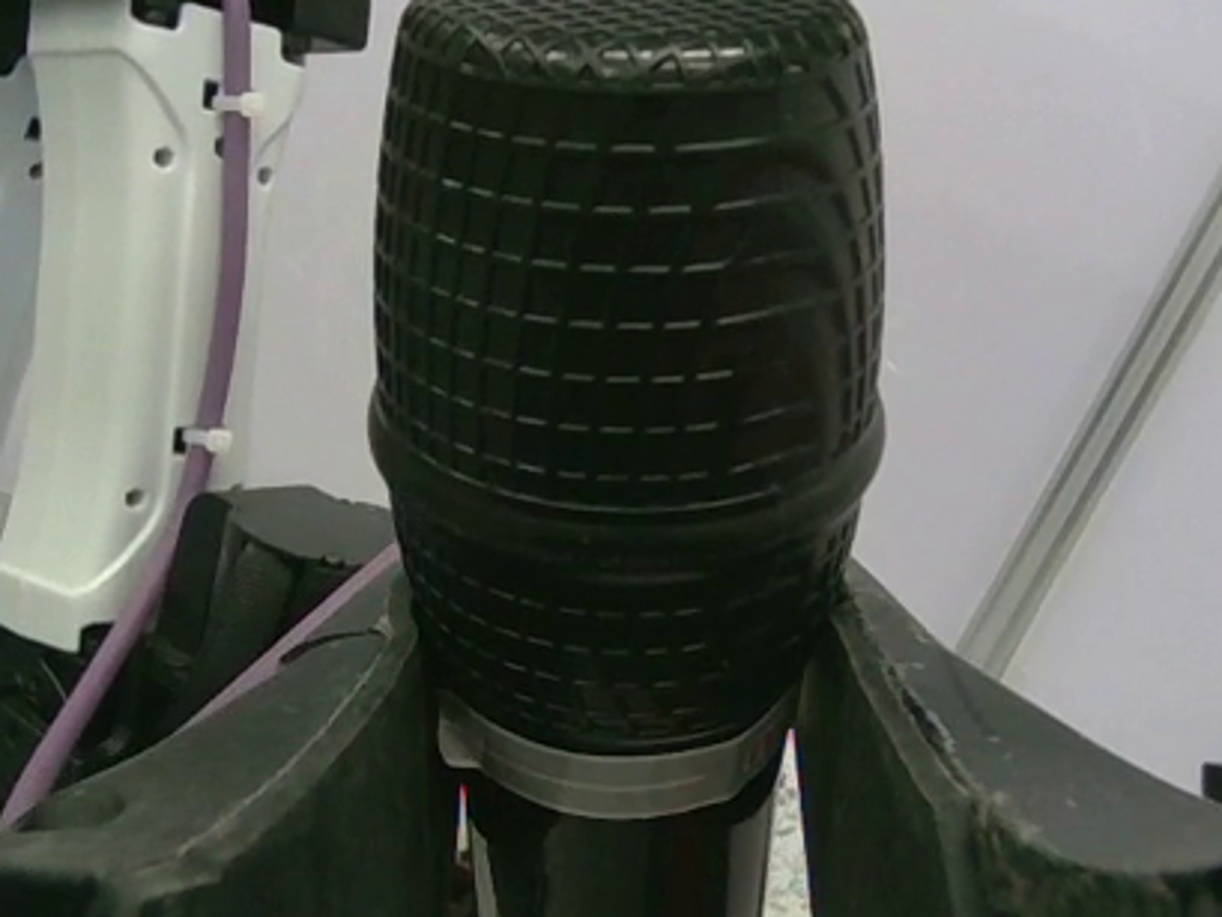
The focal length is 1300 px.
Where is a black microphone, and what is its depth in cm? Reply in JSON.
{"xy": [628, 171], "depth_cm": 8.7}
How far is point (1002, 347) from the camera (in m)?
0.953
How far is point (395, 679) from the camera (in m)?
0.101
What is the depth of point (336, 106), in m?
0.765
